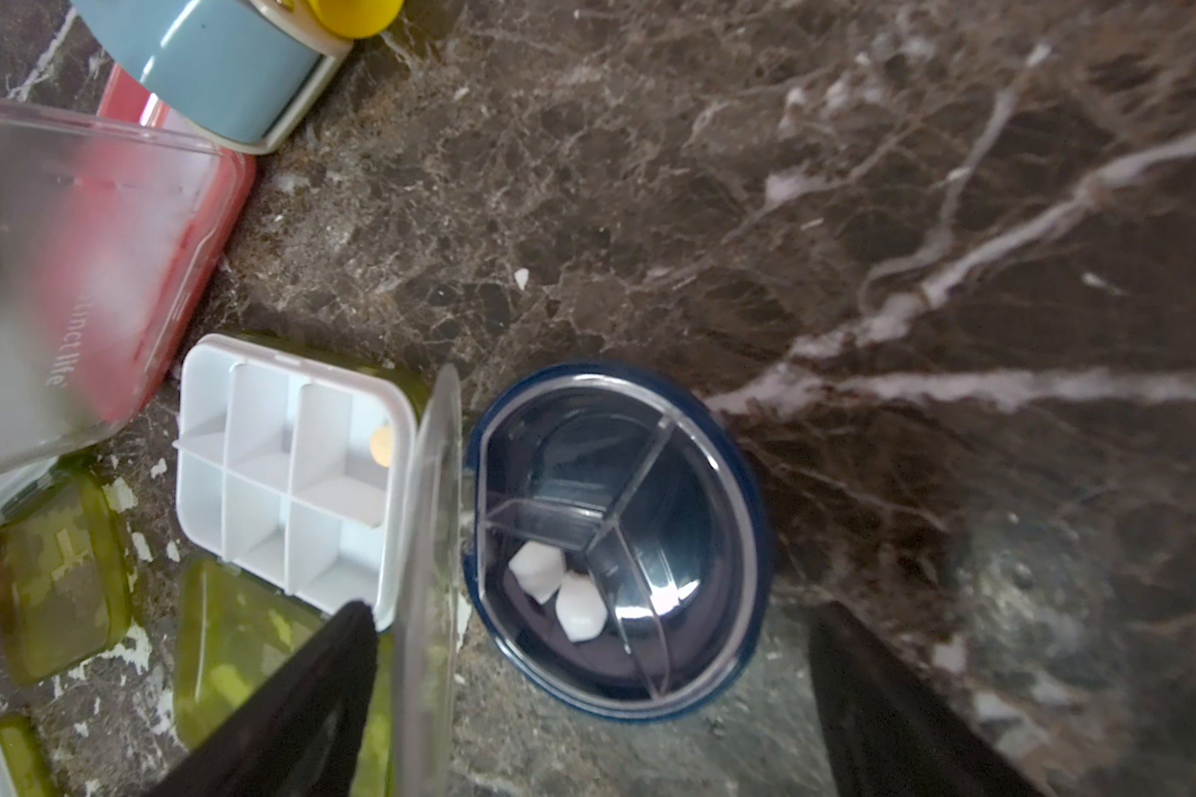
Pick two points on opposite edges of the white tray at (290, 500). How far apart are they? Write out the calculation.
True span: about 6.8 cm
Edges: (264, 578), (324, 363)
Span in pixels = sqrt((324 - 264)^2 + (578 - 363)^2) = 223 px
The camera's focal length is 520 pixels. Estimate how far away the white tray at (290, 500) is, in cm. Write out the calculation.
Distance = focal length * true span / span in pixels = 520 * 6.8 / 223 = 15.9 cm
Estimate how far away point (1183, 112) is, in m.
0.087
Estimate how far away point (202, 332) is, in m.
0.190
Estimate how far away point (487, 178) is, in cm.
14.0
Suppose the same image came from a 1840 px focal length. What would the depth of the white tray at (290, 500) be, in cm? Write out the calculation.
Distance = focal length * true span / span in pixels = 1840 * 6.8 / 223 = 56.1 cm
